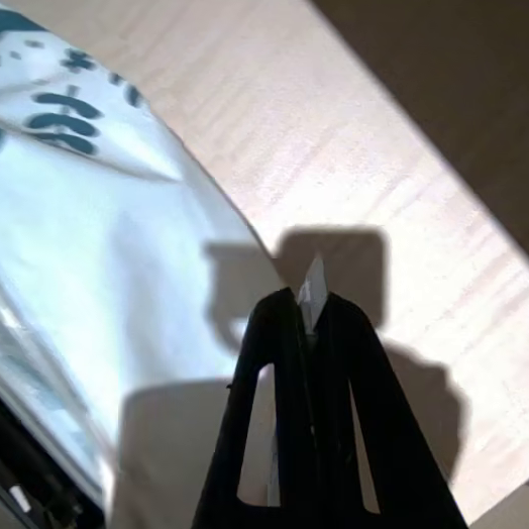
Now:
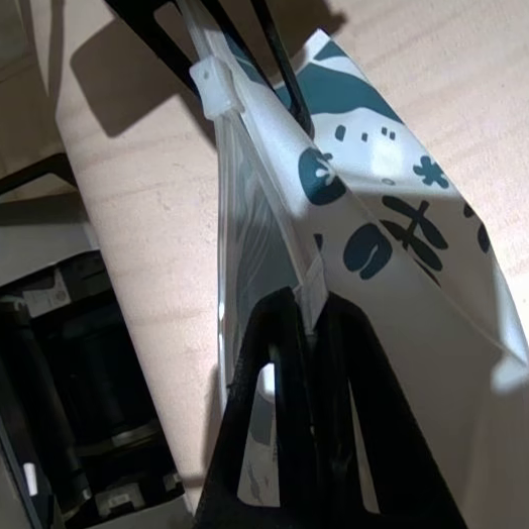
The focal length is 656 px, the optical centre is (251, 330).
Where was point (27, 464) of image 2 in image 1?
[13, 488]
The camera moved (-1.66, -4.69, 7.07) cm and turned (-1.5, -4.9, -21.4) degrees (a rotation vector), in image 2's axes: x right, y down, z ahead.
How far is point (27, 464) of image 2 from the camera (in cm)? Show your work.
Same point in image 1: (13, 488)
Lens distortion: small
Without the rotation = (13, 488) rotated by (1.5, 4.9, 21.4) degrees = (38, 382)
Disparity in y = 382 - 464 = -82 px
Pixels from centre = 382 - 330 = 52 px
Depth = (focal length * move down - pixels from centre * move ahead) / disparity = (656 * (-4.69) - 52 * 7.07) / (-82) = (-3076.64 - 367.64) / (-82) = -3444.28 / (-82) = 42.0 cm
